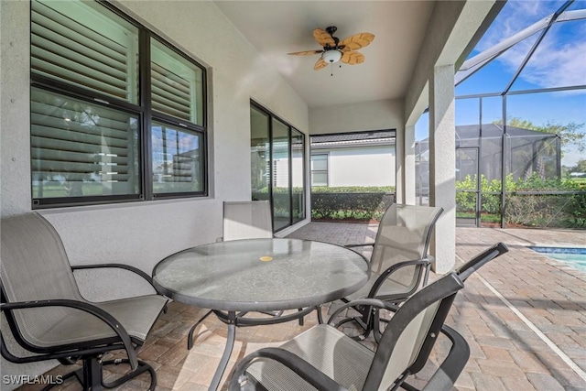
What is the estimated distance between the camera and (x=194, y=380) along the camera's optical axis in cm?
158

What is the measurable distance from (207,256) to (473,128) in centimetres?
774

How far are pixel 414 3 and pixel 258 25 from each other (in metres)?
2.06

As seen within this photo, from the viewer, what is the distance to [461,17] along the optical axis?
2469 millimetres

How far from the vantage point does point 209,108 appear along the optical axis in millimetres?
3322

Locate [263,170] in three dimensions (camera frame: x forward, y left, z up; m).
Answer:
(5.04, 0.58, 0.48)

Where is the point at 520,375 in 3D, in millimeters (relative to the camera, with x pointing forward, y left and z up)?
(1594, -1400, -1110)

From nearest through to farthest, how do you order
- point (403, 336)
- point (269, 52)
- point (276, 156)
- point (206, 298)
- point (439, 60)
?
1. point (403, 336)
2. point (206, 298)
3. point (439, 60)
4. point (269, 52)
5. point (276, 156)

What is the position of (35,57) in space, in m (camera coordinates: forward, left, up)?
(1.74, 1.73, 0.93)

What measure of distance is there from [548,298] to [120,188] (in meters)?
4.31

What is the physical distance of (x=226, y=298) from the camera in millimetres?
1124

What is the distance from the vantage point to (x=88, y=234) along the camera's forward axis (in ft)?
6.28

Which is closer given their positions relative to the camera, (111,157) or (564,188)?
(111,157)

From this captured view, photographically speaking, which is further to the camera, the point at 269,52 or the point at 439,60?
the point at 269,52

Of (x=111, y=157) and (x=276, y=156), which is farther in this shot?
(x=276, y=156)

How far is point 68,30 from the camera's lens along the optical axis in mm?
1968

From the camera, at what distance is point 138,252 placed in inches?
90.7

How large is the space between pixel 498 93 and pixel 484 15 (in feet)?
17.1

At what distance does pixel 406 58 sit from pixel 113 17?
4.56m

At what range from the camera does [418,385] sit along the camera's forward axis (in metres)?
1.53

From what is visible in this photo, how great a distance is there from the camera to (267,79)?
4.89 metres

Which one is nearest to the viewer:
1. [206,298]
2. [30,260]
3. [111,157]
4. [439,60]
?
[206,298]

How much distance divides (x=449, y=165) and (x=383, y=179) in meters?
8.97
